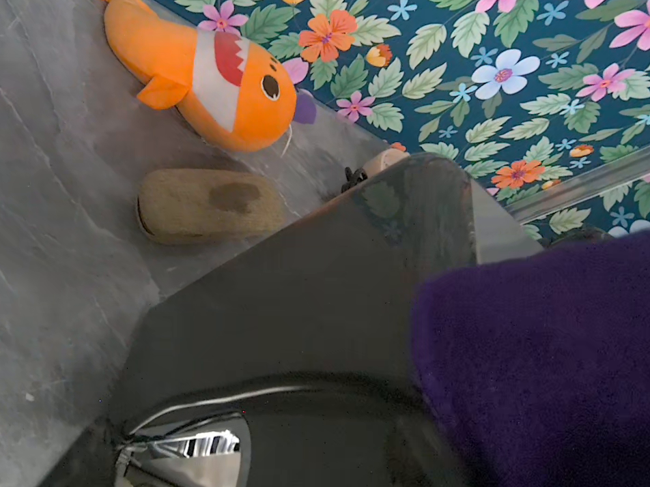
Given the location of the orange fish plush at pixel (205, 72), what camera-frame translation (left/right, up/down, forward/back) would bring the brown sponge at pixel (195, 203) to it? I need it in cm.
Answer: Right 0.6 centimetres, up 11.1 centimetres and forward 1.7 centimetres.
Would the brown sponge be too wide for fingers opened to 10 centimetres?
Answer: No.
